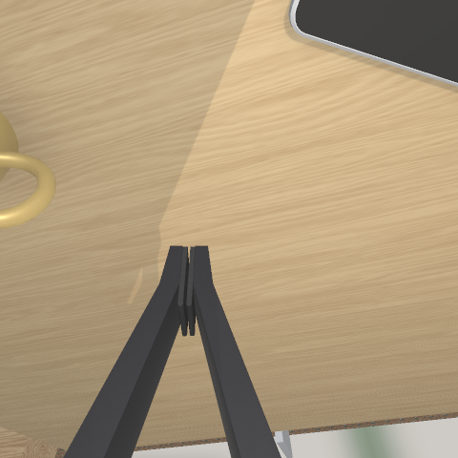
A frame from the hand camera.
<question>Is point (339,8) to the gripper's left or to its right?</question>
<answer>right</answer>
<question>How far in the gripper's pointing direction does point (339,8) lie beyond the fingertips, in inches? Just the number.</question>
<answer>4.1</answer>
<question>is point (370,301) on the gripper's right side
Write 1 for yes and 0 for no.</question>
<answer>1</answer>
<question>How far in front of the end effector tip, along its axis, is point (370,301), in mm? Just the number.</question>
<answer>116</answer>
